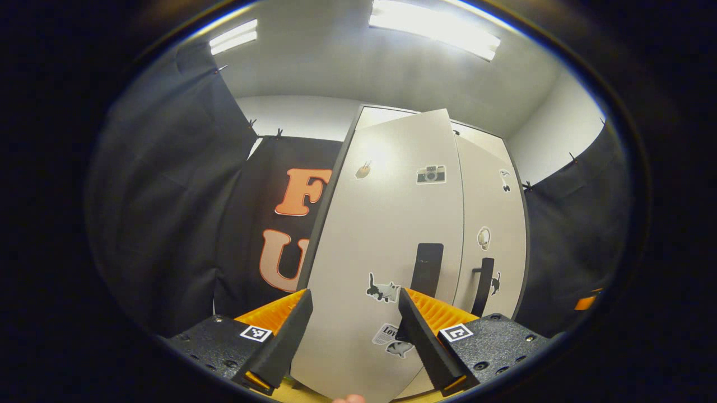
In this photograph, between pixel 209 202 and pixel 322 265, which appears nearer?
pixel 322 265

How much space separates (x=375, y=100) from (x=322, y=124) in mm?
683

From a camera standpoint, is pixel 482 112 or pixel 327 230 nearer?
pixel 327 230

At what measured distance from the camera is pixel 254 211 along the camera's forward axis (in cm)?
82.4

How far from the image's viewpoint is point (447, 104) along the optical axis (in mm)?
1324

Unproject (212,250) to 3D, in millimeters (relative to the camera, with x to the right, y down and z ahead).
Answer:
(-731, 263, 654)

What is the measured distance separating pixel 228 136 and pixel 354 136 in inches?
29.85

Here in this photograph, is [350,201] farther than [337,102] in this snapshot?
No

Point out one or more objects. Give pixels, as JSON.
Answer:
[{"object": "handle", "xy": [426, 268]}]

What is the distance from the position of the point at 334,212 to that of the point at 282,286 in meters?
0.64

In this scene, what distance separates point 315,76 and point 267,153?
117.1 centimetres

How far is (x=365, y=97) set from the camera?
152.9 centimetres

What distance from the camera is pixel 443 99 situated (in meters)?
1.29

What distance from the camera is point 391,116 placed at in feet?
1.63

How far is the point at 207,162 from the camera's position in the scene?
596mm

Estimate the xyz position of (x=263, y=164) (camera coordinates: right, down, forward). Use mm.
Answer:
(-552, -265, 925)

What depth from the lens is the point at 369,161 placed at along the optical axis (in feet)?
1.27

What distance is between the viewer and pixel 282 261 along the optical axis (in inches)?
29.47
